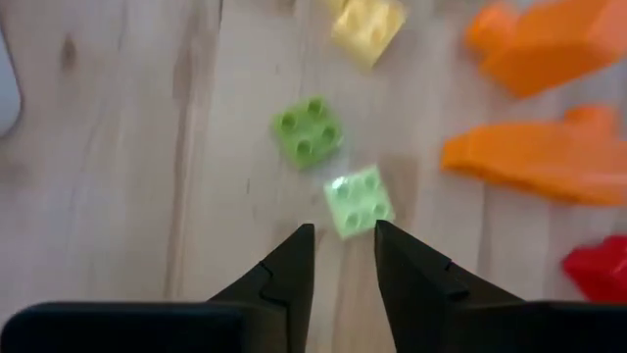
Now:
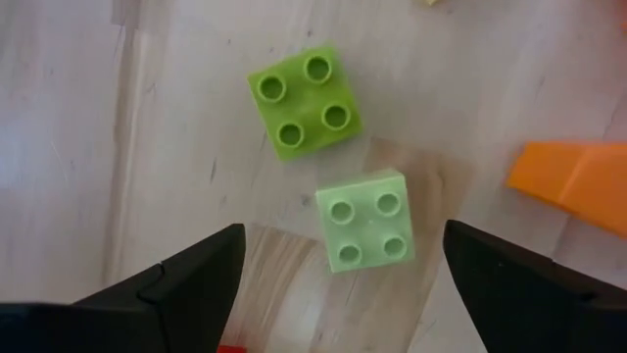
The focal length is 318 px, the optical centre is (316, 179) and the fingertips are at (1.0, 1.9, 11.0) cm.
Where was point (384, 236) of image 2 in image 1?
[372, 203]
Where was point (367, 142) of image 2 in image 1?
[348, 153]
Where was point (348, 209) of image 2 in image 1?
[347, 189]
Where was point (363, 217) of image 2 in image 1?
[358, 193]
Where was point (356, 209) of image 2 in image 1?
[352, 189]
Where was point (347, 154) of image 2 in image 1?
[337, 162]
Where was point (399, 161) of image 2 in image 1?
[371, 162]
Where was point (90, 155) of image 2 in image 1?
[157, 188]
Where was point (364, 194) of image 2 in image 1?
[355, 178]
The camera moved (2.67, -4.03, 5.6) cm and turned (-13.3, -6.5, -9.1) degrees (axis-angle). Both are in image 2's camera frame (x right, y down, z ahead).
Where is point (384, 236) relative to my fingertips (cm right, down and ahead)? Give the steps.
Match in image 1: (372, 203)
Lens distortion: small
Without the rotation = (372, 203) rotated by (13.3, 6.5, 9.1) degrees = (412, 140)
Disparity in y = 140 - 236 = -96 px
Pixels from centre = 140 - 179 = -39 px
Depth = (focal length * move down - pixels from centre * move ahead) / disparity = (318 * (-4.03) - (-39) * 5.6) / (-96) = (-1281.54 - (-218.4)) / (-96) = -1063.14 / (-96) = 11.1 cm
Right of the camera = (x - centre x) * depth / focal length = (384 - 316) * 11.1 / 318 = 2.4 cm
Down from the camera = (y - centre y) * depth / focal length = (236 - 179) * 11.1 / 318 = 2.0 cm
Offset = (right, down, depth) - fingertips = (2.4, 2.0, 11.1) - (1.0, 1.9, 11.0) = (1.4, 0.1, 0.1) cm
Would the fingertips close on that exact spot? yes
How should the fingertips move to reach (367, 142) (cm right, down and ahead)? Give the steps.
Match in image 1: (348, 153)
Lens distortion: small
Without the rotation = (348, 153) rotated by (13.3, 6.5, 9.1) degrees = (398, 84)
Disparity in y = 84 - 142 = -58 px
Pixels from centre = 84 - 179 = -95 px
Depth = (focal length * move down - pixels from centre * move ahead) / disparity = (318 * (-4.03) - (-95) * 5.6) / (-58) = (-1281.54 - (-532)) / (-58) = -749.54 / (-58) = 12.9 cm
Right of the camera = (x - centre x) * depth / focal length = (367 - 316) * 12.9 / 318 = 2.1 cm
Down from the camera = (y - centre y) * depth / focal length = (142 - 179) * 12.9 / 318 = -1.5 cm
Offset = (right, down, depth) - fingertips = (2.1, -1.5, 12.9) - (1.0, 1.9, 11.0) = (1.1, -3.4, 1.9) cm
Would the fingertips close on that exact spot? no
